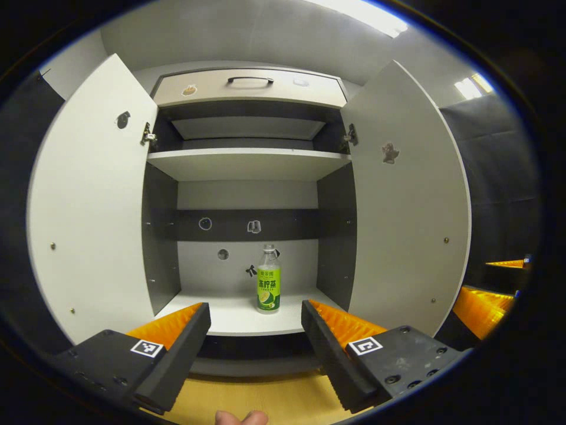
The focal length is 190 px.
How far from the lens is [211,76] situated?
35.0 cm

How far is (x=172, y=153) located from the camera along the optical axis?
0.35m

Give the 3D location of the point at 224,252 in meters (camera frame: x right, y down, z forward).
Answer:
(-0.193, 0.151, 0.592)

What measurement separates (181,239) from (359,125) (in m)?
0.64

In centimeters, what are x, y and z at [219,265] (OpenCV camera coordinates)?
(-21.1, 20.6, 58.6)

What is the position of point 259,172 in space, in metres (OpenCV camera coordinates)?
(-0.069, -0.135, 0.546)

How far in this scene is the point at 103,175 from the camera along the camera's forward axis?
0.595 ft

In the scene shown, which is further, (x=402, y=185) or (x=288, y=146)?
(x=288, y=146)

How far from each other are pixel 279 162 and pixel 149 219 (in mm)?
359

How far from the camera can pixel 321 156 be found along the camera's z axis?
42.4 cm

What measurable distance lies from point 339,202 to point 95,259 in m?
0.56

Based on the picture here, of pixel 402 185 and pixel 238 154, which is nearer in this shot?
pixel 402 185

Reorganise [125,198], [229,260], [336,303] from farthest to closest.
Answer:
[229,260] → [336,303] → [125,198]

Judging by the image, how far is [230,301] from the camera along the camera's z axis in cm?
51.2

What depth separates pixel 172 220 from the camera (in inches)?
20.57

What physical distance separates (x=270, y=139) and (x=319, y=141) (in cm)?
17.9

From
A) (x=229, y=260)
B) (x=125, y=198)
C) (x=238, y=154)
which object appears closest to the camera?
(x=125, y=198)

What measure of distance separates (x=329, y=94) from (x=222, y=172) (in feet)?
1.33

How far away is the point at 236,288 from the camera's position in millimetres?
593

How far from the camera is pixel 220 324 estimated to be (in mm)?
363

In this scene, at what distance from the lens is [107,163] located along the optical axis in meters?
0.19

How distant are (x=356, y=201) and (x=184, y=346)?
42.4cm
